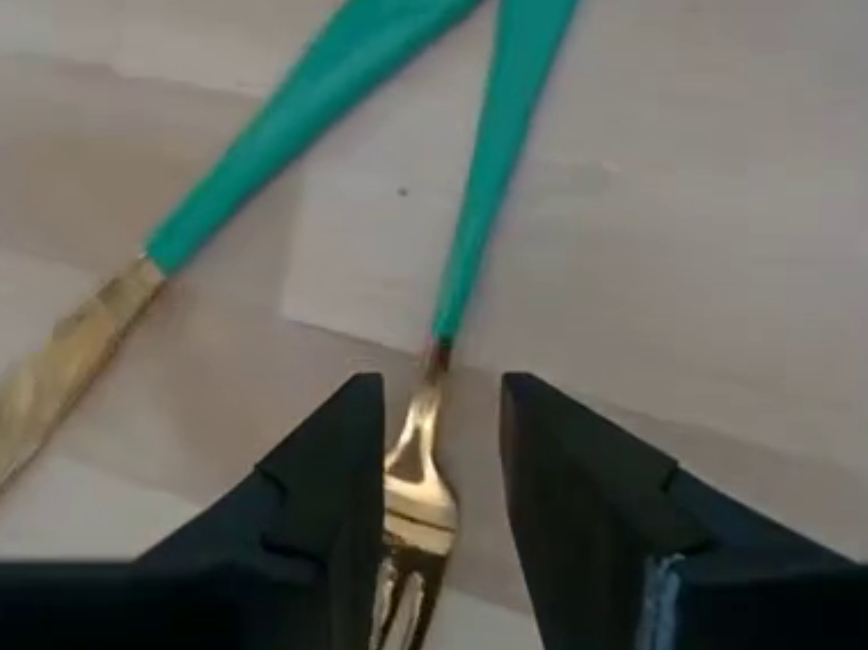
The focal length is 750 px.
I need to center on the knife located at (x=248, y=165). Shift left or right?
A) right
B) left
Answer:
B
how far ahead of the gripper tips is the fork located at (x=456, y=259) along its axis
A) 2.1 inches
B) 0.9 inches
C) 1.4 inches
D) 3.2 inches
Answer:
A
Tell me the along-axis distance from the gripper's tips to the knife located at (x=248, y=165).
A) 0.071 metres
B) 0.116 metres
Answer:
A
